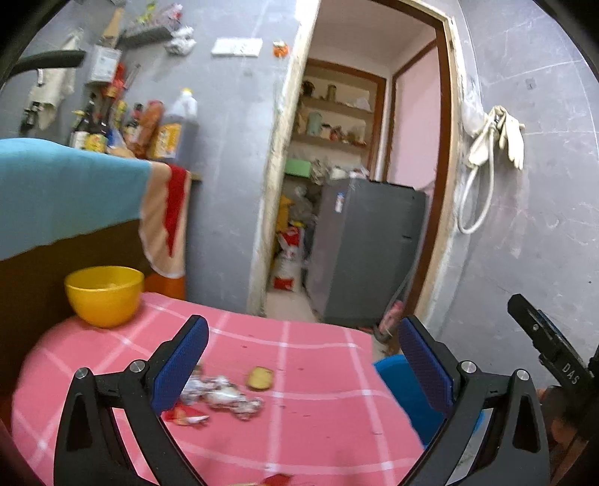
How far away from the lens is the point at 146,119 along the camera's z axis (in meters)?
0.468

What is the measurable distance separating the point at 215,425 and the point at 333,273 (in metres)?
1.036

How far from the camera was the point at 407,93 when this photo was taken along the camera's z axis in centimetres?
135.3

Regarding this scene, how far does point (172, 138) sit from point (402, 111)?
68.59 inches

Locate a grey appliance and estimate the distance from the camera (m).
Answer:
(367, 254), 1.159 m

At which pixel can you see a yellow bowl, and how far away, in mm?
[105, 295], 207 mm

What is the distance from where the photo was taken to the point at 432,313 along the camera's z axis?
85.9 cm

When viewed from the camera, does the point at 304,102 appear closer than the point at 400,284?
No

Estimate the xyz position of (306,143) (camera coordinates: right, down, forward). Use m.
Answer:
(0.050, -0.956, 1.866)

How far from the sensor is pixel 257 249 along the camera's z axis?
735 millimetres

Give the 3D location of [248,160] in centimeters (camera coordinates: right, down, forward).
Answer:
(-16.0, -28.1, 65.9)

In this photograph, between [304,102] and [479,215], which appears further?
[304,102]

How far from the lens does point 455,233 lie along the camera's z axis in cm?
77.9

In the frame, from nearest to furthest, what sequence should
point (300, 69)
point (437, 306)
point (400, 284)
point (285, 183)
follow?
1. point (300, 69)
2. point (437, 306)
3. point (400, 284)
4. point (285, 183)

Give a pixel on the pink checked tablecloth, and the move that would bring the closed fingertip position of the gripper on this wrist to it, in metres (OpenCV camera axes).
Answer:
[311,374], offset (0.014, 0.123, 0.136)

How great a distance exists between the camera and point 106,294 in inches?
8.22

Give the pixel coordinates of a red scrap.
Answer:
(184, 415)

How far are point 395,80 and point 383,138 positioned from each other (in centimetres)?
62.7

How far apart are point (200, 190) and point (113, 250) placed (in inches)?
15.66

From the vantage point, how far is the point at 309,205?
1.662 m

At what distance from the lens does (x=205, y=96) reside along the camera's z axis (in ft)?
1.914
